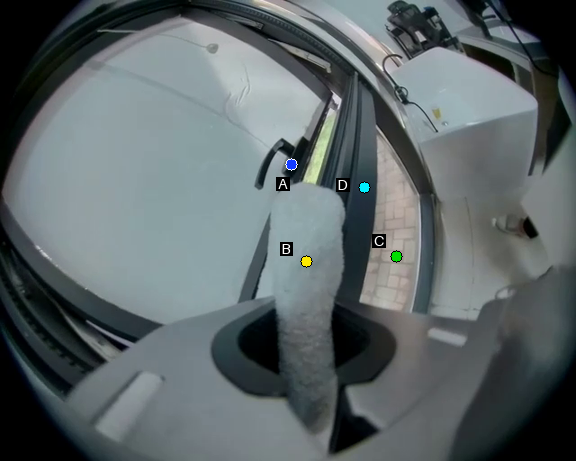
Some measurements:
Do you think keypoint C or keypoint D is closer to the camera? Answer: Keypoint D
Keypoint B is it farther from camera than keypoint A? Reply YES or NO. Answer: NO
